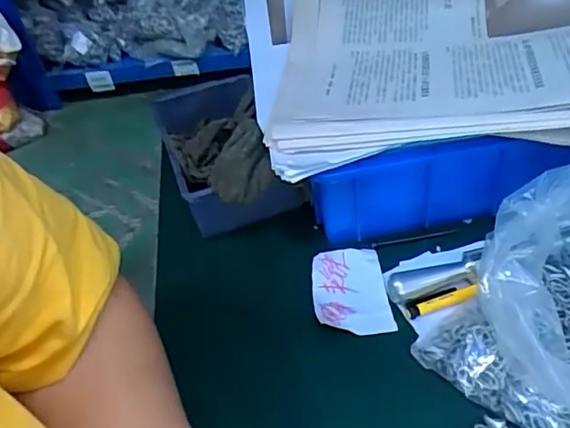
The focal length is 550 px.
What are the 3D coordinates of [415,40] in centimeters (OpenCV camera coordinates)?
(10.4, -13.8, 43.1)

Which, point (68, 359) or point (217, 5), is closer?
point (68, 359)

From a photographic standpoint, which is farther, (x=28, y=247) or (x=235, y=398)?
(x=235, y=398)

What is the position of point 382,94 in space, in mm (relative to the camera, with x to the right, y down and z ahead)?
(69, -84, 381)

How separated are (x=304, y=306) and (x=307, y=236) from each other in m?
0.069

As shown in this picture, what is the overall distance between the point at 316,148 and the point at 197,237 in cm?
14.0

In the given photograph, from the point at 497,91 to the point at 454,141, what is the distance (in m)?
0.043

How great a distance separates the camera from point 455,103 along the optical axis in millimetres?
351

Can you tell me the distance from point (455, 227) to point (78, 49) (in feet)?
7.555

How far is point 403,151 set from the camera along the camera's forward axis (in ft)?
1.188

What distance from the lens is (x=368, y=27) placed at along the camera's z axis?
0.453m

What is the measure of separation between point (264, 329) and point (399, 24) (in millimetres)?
269

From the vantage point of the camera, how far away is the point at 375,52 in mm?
436

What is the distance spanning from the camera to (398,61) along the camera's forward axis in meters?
0.417

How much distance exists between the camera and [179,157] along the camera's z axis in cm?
45.8

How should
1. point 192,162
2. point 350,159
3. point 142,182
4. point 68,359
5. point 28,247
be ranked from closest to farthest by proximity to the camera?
point 28,247 < point 68,359 < point 350,159 < point 192,162 < point 142,182

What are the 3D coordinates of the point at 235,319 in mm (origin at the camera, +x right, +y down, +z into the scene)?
(-36, 78, 408)

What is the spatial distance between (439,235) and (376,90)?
0.403 feet

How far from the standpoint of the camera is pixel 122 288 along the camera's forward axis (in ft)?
1.052

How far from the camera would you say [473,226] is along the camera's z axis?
0.421 m

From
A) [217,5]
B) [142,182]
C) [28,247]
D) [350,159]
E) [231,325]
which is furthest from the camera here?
[217,5]

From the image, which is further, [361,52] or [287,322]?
[361,52]

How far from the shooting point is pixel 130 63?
243.6 cm
